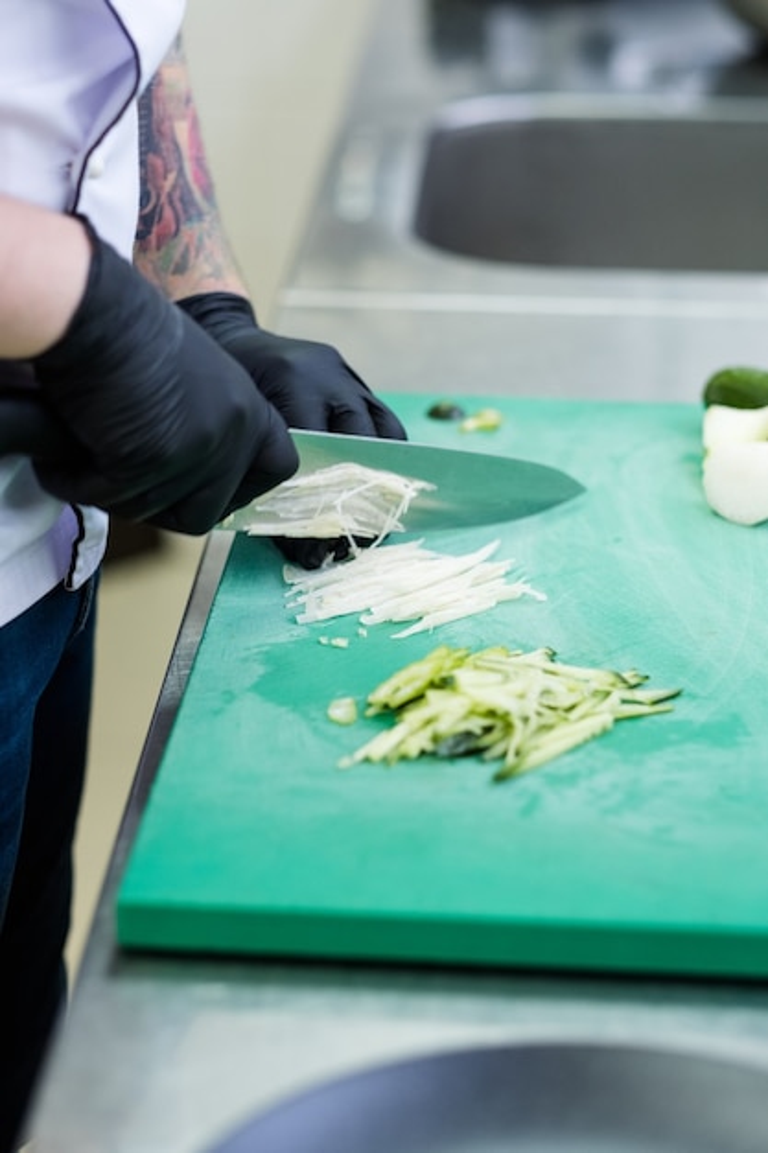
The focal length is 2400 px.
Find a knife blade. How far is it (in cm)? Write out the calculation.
Position in the image: (448, 474)
Edges: (238, 511), (573, 496)
Size in pixels = sqrt((573 - 238)**2 + (511 - 496)**2) = 335 px
Real size ~ 17.4 cm
Depth = focal length * real size / size in pixels = 2400 * 17.4 / 335 = 124.7 cm
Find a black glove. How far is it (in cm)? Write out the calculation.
Position in the image: (155, 409)
Edges: (85, 221), (229, 509)
Size in pixels = sqrt((229 - 85)**2 + (509 - 221)**2) = 322 px
Real size ~ 14.2 cm
Depth = focal length * real size / size in pixels = 2400 * 14.2 / 322 = 105.8 cm
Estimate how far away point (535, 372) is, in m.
1.461
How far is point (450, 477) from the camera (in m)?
1.234
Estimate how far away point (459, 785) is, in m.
1.013
